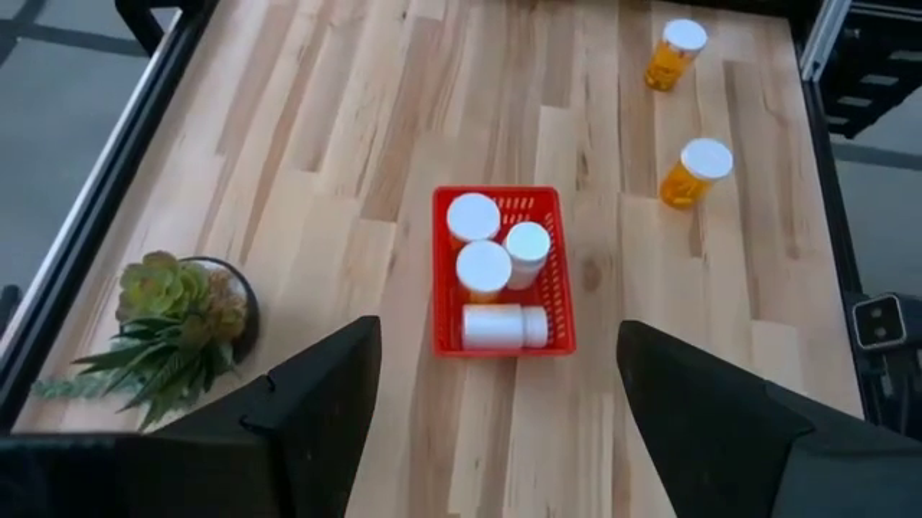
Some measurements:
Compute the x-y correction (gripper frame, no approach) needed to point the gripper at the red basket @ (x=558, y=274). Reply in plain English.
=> Shift 7cm right and 9cm down.
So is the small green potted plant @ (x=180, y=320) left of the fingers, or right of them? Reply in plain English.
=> Should be left.
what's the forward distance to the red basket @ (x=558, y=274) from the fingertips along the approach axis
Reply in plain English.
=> Approximately 28cm.
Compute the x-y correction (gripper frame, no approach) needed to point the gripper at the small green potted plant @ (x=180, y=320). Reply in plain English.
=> The gripper should go 21cm left and 9cm down.
